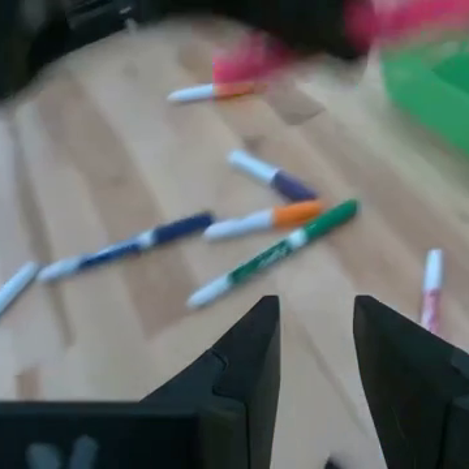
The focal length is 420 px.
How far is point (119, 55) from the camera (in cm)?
48.4
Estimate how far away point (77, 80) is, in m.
0.47
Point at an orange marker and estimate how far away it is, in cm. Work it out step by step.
Pixel: (291, 215)
Endpoints: (204, 235), (323, 208)
Apparent size = sqrt((323 - 204)**2 + (235 - 208)**2) = 122 px
True size ~ 9.0 cm
Depth = focal length * true size / apparent size = 420 * 9.0 / 122 = 31.0 cm
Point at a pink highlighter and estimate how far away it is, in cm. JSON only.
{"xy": [377, 25], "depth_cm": 14.0}
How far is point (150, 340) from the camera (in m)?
0.28
